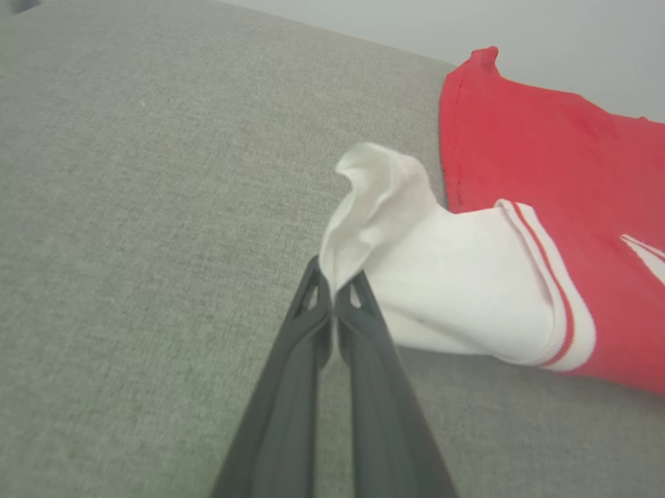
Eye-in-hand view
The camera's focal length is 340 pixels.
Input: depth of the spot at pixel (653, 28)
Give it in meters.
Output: ~0.459 m
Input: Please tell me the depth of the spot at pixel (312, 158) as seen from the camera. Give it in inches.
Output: ~8.6 in
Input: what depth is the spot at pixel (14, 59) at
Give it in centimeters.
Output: ~24.3 cm
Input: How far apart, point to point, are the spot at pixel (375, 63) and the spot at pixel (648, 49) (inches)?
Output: ~19.7 in
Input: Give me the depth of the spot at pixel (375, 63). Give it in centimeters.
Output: ~33.1 cm
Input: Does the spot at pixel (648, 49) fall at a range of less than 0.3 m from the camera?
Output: No
